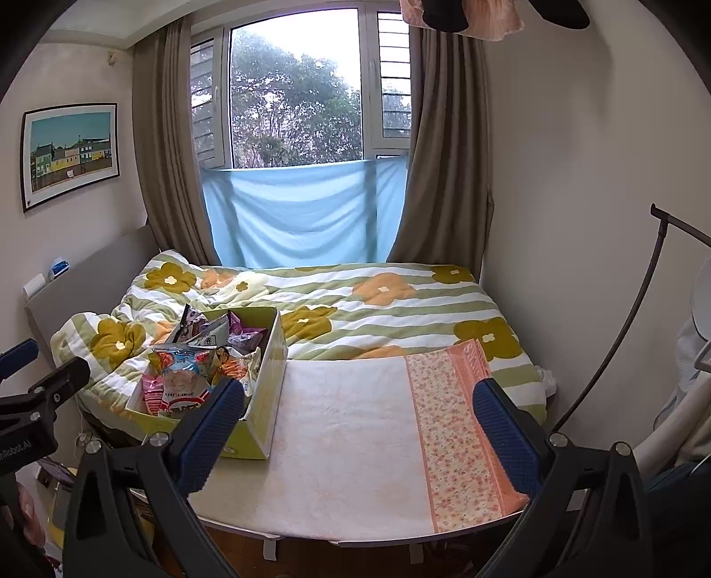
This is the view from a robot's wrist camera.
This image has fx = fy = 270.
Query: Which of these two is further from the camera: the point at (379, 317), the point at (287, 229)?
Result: point at (287, 229)
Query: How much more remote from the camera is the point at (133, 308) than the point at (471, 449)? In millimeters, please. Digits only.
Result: 616
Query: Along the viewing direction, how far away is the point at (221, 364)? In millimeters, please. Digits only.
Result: 401
